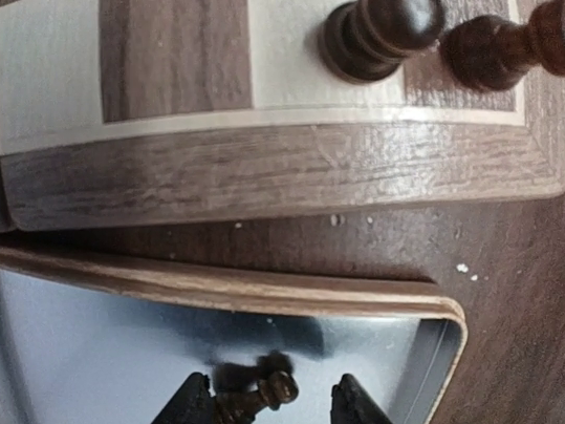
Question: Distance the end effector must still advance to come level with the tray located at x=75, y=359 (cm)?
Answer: 0.7 cm

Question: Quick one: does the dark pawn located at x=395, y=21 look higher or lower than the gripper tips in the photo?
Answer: higher

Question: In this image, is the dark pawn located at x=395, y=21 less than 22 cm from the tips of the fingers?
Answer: yep

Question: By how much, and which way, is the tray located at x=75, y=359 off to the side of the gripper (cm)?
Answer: left: 6.7 cm

